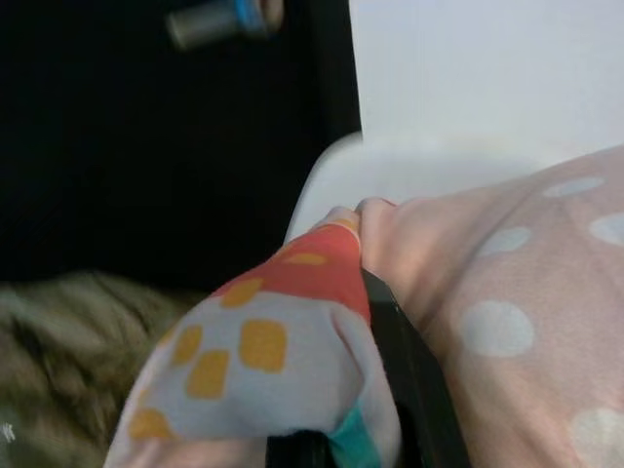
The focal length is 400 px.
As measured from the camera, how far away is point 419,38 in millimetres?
424

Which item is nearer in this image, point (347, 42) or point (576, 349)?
point (576, 349)

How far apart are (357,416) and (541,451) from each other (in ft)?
0.101

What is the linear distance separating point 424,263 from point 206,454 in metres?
0.063

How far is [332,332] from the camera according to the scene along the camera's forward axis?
0.201 feet

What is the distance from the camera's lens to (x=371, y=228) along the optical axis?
0.124m

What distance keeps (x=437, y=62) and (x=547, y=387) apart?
44.2cm

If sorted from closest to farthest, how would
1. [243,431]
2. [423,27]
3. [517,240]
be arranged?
1. [243,431]
2. [517,240]
3. [423,27]

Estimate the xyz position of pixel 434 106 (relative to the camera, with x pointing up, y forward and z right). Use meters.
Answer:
(0.140, 0.451, 0.139)

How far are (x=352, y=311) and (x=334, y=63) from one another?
0.415 m

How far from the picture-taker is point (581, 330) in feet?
0.221

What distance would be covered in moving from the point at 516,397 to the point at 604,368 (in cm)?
1.5

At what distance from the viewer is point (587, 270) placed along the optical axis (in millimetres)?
74

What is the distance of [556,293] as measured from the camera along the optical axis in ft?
0.236

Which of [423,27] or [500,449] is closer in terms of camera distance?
[500,449]

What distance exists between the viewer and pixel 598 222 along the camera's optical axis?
81mm

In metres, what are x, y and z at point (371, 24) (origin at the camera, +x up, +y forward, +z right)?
(0.216, 0.415, 0.063)

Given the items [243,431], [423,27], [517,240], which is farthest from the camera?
[423,27]

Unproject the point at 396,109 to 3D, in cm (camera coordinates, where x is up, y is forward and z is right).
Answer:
(13.8, 45.4, 9.7)

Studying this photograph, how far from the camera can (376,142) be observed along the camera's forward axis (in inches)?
17.19

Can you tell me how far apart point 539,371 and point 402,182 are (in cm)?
37.3

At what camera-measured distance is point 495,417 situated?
0.065 meters

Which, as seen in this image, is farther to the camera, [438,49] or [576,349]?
[438,49]
